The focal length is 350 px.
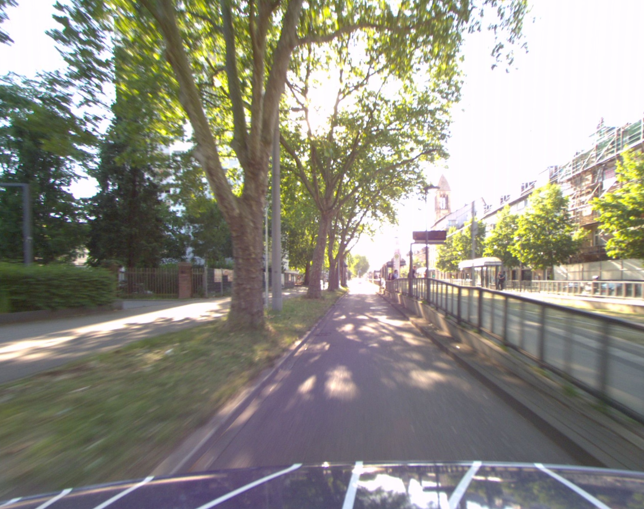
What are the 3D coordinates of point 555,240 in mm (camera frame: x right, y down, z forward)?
(27963, -1606, 38984)

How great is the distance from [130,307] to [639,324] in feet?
65.6

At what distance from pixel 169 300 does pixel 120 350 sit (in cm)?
1404

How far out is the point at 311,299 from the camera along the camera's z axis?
2105 centimetres

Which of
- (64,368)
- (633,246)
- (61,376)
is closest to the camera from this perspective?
(61,376)

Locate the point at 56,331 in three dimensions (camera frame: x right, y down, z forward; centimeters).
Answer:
(-687, 209, 988)

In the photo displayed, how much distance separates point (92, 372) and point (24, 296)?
277 inches

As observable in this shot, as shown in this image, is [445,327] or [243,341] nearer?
[243,341]

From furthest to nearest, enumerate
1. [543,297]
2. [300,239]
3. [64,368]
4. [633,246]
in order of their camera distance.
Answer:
[300,239] → [633,246] → [543,297] → [64,368]

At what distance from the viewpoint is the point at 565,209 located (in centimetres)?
3748

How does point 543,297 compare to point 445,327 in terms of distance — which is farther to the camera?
point 543,297

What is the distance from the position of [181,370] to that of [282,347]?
102 inches

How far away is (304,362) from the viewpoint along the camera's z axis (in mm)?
7392

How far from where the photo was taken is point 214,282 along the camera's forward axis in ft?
94.1

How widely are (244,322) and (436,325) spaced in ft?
17.9

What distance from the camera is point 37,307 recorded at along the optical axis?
11.2m

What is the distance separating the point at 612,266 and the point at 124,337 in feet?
138

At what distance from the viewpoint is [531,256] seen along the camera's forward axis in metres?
40.4

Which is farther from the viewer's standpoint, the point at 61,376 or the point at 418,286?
the point at 418,286

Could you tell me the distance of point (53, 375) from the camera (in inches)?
226

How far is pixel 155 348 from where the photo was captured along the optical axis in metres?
7.40

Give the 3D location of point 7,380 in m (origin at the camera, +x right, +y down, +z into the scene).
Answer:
(-4.55, 1.87, 5.53)

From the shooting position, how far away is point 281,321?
12822 mm
